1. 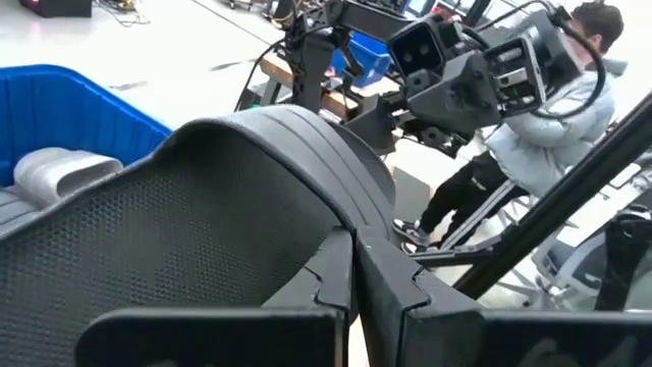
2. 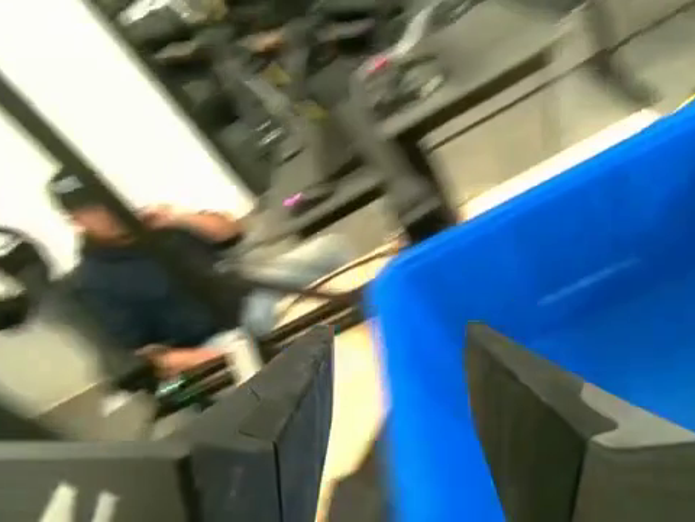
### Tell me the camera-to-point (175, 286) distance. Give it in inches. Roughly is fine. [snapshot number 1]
4 in

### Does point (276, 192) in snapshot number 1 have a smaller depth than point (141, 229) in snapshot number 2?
yes

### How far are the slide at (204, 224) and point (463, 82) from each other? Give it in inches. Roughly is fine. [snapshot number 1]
10 in

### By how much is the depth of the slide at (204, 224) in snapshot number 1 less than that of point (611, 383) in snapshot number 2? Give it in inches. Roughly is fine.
15 in

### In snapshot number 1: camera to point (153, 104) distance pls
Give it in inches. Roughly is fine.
91 in

